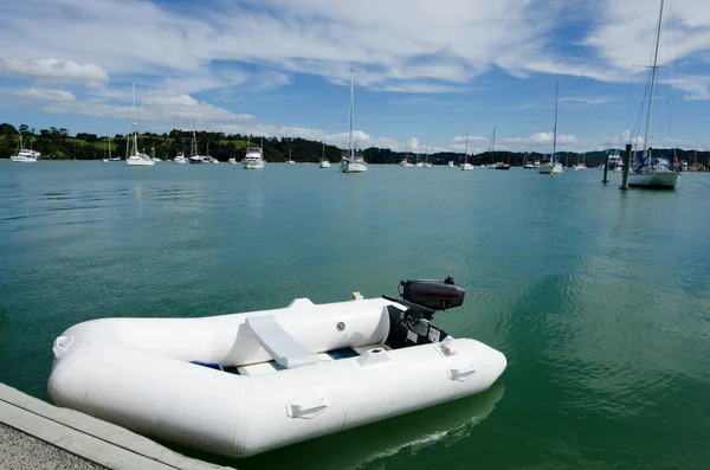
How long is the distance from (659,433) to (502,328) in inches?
123

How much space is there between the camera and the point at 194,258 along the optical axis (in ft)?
42.0

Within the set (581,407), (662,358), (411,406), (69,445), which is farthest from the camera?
(662,358)

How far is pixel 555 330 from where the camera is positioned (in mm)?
8211

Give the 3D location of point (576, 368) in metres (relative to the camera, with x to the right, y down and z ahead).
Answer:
(3.26, 1.97, 6.80)

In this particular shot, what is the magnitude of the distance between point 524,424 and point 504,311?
3.83 metres

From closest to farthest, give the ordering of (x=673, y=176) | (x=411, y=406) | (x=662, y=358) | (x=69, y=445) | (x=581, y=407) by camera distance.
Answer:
(x=69, y=445) < (x=411, y=406) < (x=581, y=407) < (x=662, y=358) < (x=673, y=176)

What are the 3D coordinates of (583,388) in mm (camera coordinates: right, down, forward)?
(3092, 2078, 6242)

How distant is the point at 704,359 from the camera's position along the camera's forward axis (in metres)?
7.20

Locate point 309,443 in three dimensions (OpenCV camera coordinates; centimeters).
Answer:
(-47, 214, 475)

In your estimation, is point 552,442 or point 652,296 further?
point 652,296

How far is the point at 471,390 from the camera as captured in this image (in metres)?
5.25

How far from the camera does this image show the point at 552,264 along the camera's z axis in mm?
13188

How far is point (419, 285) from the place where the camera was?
597 centimetres

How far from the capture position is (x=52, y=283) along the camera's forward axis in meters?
9.95

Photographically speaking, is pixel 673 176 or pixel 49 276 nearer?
pixel 49 276

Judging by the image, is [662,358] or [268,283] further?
[268,283]

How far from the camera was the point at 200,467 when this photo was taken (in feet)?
9.37

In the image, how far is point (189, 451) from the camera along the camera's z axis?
4.41m

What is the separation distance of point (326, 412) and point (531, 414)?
2.85 m

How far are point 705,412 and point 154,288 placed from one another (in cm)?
968

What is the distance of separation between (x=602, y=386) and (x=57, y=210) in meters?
23.3

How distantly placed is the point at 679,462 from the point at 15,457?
5903 mm
